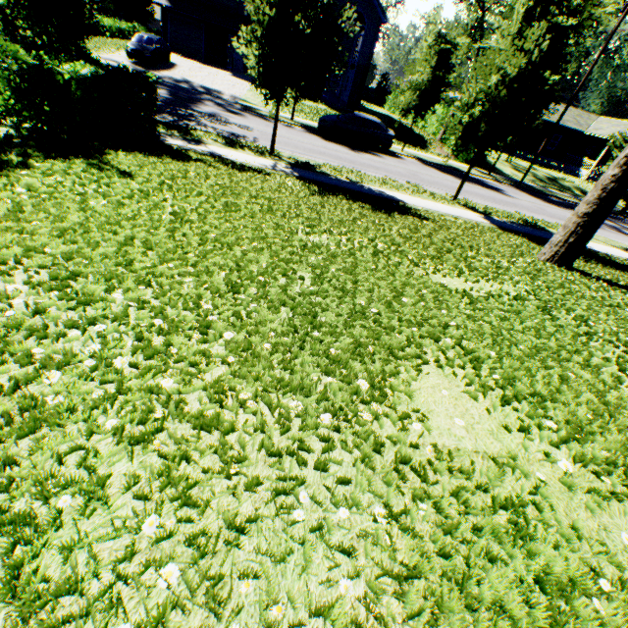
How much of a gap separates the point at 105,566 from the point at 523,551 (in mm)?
2157

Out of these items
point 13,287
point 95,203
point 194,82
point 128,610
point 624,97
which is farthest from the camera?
point 624,97

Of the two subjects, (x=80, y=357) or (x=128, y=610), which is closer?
(x=128, y=610)

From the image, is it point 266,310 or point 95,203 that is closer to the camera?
point 266,310

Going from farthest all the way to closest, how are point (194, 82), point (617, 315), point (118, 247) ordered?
point (194, 82) > point (617, 315) > point (118, 247)

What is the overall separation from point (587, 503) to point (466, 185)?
19.7m

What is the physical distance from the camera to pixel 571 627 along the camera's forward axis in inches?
59.1

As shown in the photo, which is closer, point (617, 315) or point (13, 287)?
point (13, 287)

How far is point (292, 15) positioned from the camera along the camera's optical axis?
9930 millimetres

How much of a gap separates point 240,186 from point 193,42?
3559 cm

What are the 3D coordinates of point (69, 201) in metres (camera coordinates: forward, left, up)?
(4.30, 3.35, 1.54)

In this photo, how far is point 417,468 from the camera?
199cm

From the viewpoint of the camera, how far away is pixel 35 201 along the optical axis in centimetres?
403

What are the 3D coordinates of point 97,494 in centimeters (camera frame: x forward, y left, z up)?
(147, 102, -85)

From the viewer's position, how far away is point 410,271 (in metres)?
5.20

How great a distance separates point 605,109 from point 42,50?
11072 centimetres

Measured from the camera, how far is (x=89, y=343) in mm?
2279

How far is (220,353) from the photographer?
247cm

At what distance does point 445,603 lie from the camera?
146cm

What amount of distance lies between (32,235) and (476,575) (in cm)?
465

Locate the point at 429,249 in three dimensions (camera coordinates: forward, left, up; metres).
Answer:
(6.76, -2.48, 1.38)

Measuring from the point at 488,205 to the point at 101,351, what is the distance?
55.3 ft

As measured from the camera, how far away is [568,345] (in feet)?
13.5
